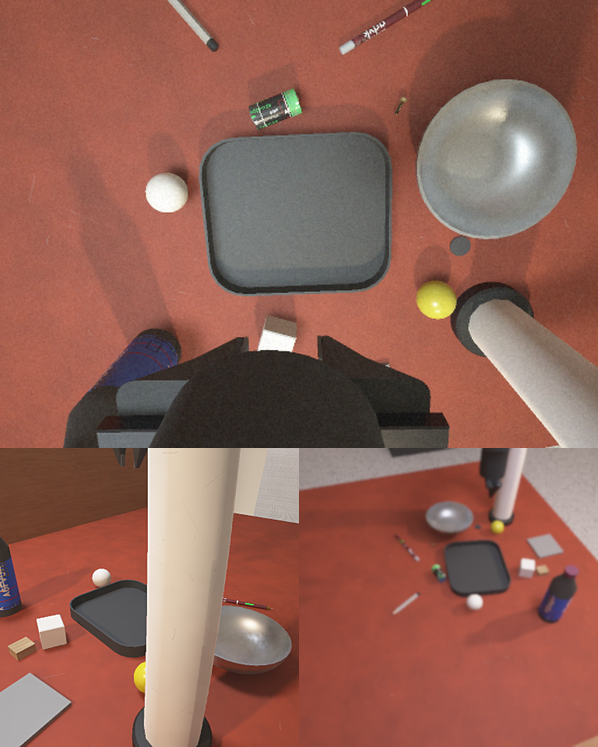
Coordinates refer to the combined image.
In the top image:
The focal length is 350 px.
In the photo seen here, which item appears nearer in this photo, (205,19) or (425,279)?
(205,19)

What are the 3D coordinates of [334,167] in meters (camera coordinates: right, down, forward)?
(0.039, -0.063, 0.389)

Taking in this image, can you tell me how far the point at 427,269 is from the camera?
0.416 metres

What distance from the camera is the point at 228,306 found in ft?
1.412

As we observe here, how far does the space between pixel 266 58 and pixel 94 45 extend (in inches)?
7.08

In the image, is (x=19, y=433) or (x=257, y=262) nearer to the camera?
(x=257, y=262)

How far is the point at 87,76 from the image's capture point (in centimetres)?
37.5

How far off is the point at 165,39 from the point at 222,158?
13.4 cm

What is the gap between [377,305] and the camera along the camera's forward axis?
1.402 feet

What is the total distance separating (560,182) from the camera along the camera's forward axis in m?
0.351

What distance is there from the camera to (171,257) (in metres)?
0.418

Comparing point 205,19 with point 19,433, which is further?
point 19,433

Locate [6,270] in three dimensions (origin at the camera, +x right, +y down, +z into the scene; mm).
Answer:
(-352, 56, 424)

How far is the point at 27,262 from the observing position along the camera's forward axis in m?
0.422

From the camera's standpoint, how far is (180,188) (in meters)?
0.368

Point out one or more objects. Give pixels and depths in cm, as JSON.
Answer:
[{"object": "bowl", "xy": [495, 158], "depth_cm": 38.4}, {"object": "tray", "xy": [297, 213], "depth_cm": 40.1}, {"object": "cube", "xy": [278, 335], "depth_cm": 39.6}, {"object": "bottle", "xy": [128, 367], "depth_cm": 36.2}, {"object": "bolt", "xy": [401, 104], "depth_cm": 37.2}, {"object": "ball", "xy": [166, 192], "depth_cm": 35.9}]

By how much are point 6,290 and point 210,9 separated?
1.335 ft

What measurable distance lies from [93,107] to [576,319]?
0.610 meters
